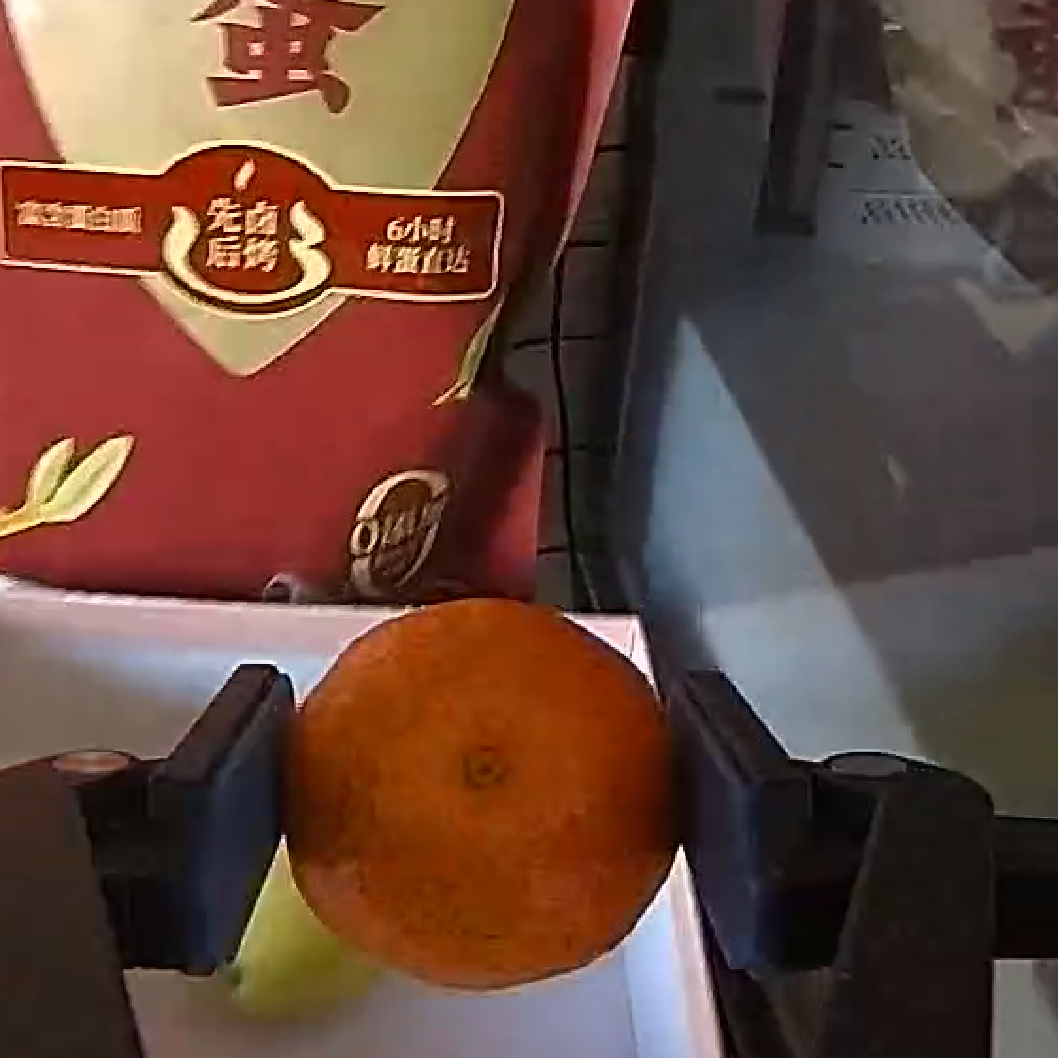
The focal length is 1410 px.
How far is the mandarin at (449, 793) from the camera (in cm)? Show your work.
Actual size ≈ 3.4 cm
Edges: (283, 793), (672, 793)
Size in the image = 672 - 283 = 389 px
Depth = focal length * actual size / size in the image = 1410 * 3.4 / 389 = 12.3 cm
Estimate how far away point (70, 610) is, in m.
0.335
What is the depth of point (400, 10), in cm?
29.1
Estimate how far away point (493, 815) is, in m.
0.112
